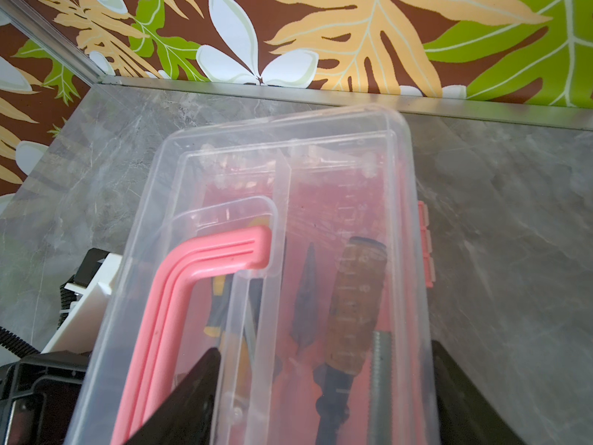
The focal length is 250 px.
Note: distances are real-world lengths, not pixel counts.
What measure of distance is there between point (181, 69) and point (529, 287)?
1.819ft

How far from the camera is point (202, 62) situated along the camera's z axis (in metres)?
0.413

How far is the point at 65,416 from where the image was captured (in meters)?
0.162

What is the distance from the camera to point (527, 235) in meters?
0.179

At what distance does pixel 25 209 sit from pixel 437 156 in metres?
0.671

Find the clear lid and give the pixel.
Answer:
(337, 173)

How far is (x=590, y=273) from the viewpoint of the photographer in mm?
158

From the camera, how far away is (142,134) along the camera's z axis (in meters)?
0.427

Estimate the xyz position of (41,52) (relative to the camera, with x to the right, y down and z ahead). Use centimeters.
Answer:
(-51.3, -32.3, 54.8)

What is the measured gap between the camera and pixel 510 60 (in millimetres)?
206

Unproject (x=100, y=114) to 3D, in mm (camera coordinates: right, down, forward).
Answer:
(-371, -193, 508)

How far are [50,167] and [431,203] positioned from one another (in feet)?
2.146

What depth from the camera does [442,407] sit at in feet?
0.239

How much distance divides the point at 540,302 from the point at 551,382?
0.047 meters

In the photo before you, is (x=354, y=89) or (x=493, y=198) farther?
(x=354, y=89)

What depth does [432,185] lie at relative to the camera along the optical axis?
0.720 feet

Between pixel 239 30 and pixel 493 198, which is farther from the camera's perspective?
pixel 239 30

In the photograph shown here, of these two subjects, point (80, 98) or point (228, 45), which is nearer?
point (228, 45)
